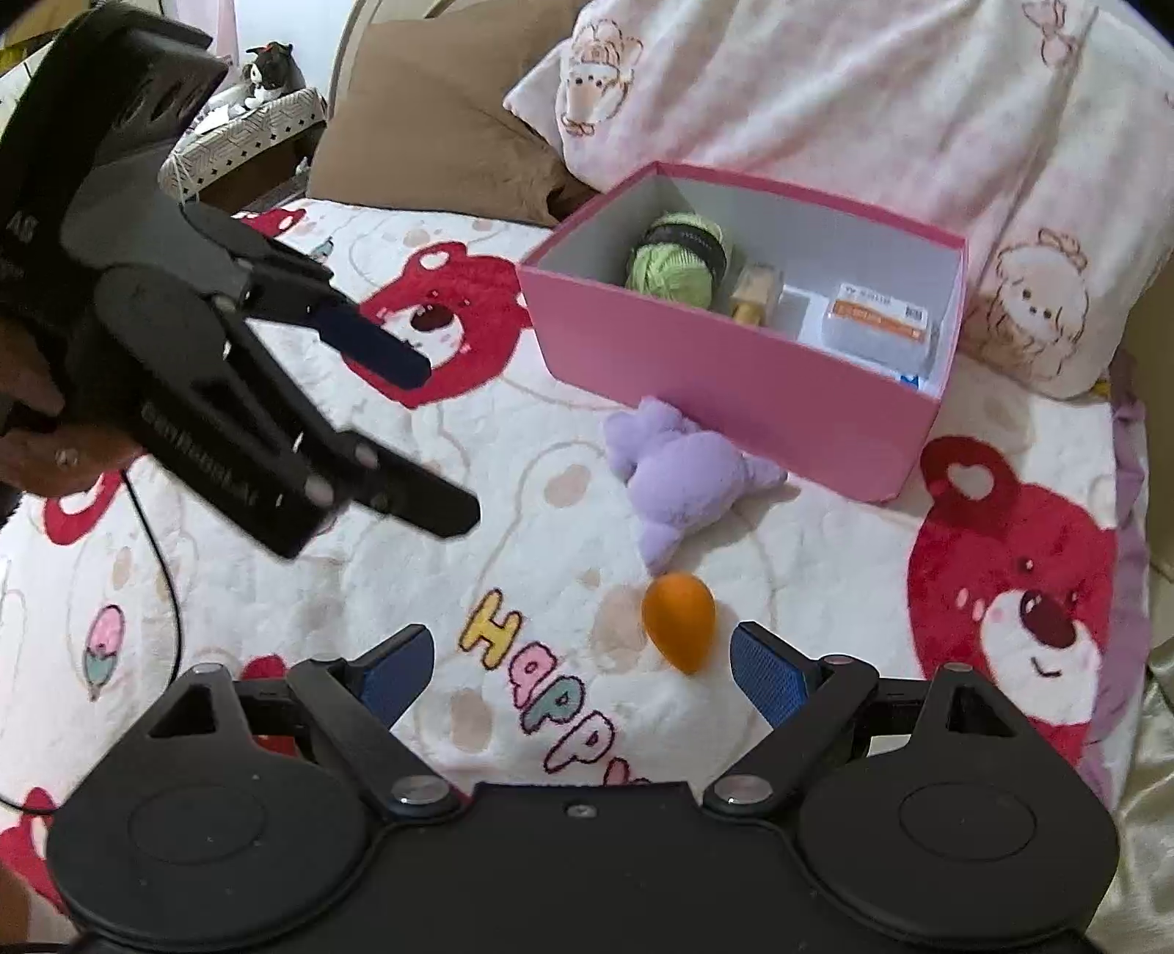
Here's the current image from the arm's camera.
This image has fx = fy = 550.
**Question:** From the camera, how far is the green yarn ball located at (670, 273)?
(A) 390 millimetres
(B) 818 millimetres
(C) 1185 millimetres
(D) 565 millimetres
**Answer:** (A)

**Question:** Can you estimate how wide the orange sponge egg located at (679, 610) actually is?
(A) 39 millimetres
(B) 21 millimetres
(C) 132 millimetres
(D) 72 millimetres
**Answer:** (A)

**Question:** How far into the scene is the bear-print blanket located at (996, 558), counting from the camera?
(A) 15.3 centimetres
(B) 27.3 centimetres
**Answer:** (B)

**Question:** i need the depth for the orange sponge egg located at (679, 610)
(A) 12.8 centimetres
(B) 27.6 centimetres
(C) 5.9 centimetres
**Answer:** (B)

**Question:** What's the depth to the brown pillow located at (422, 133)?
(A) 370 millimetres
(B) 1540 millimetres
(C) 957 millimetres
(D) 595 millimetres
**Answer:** (D)

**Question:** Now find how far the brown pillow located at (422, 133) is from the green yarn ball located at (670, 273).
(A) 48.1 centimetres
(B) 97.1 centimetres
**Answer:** (A)

